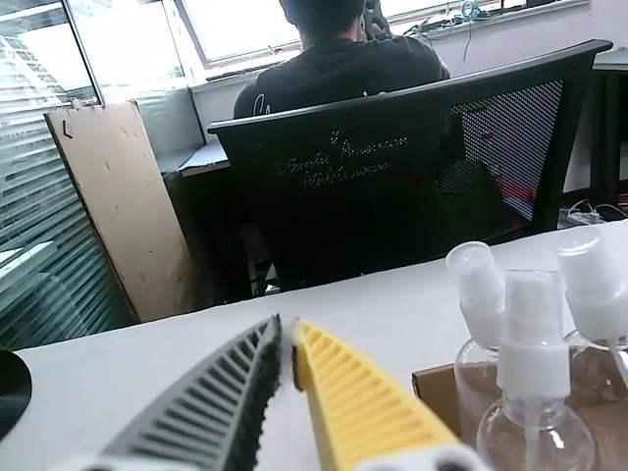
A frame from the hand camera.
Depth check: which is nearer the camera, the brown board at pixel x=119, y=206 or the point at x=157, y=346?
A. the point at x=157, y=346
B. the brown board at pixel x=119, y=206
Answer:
A
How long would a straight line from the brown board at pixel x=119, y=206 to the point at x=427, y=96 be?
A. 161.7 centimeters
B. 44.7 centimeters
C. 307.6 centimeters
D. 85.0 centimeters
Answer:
D
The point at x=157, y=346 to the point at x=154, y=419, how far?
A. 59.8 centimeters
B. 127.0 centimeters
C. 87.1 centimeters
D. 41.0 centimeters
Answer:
D
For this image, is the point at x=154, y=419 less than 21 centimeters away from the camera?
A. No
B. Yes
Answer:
B
